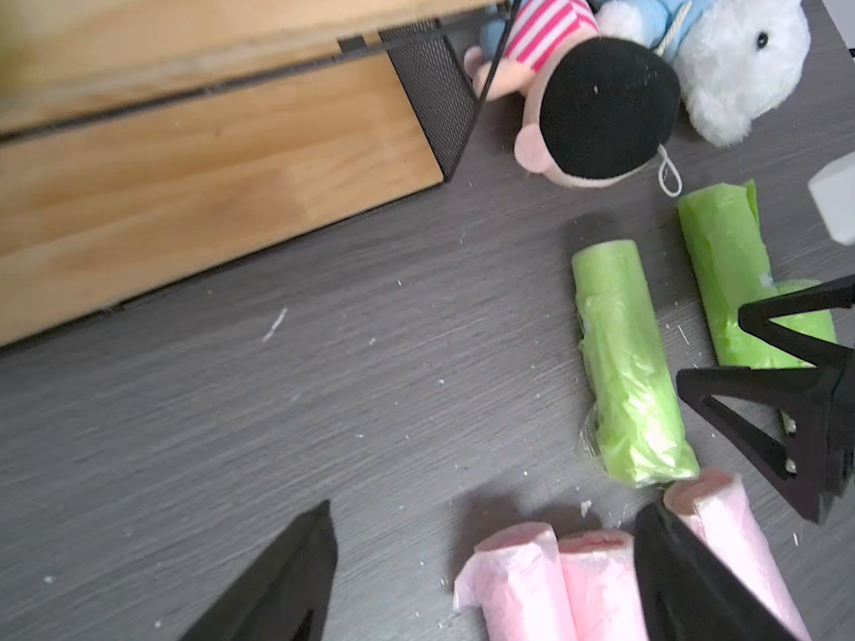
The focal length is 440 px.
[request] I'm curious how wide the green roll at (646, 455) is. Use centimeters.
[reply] 5.2 centimeters or so.
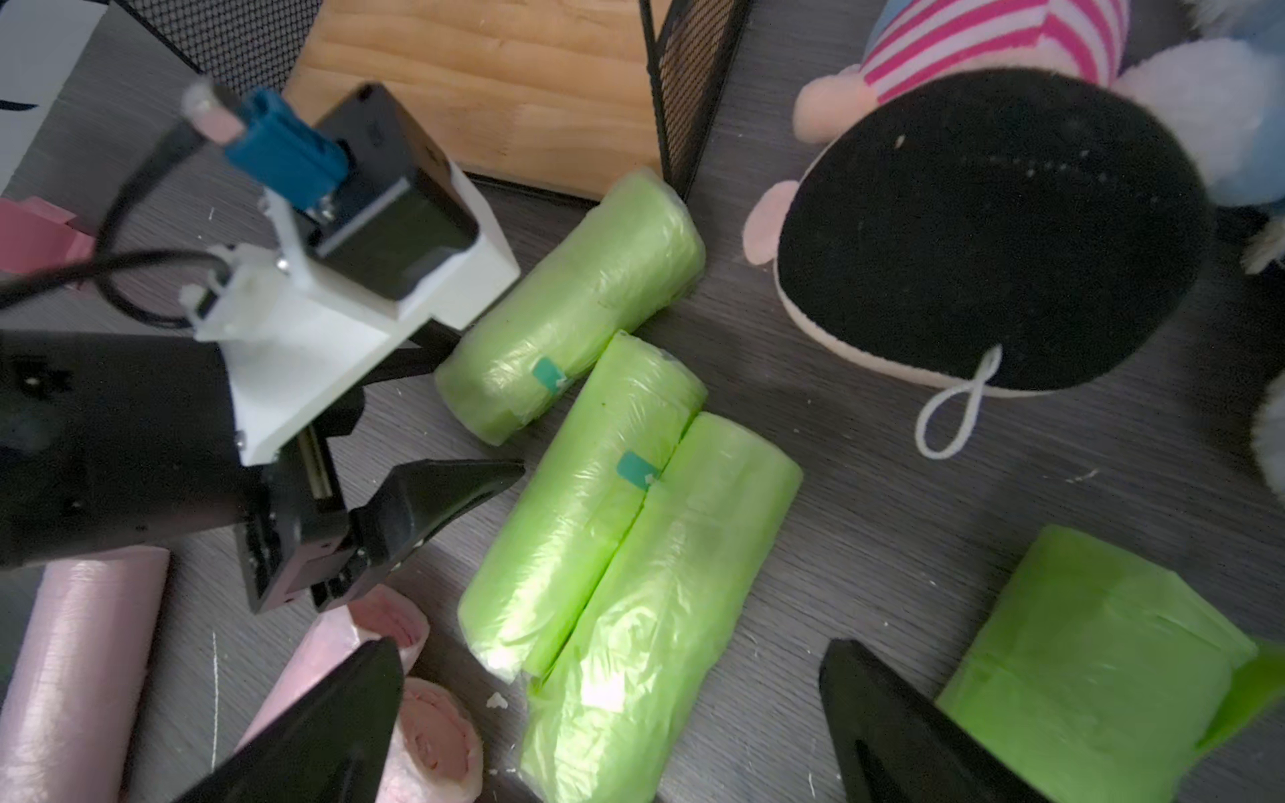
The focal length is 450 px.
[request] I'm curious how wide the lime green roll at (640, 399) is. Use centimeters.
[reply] 4.5 centimeters or so.
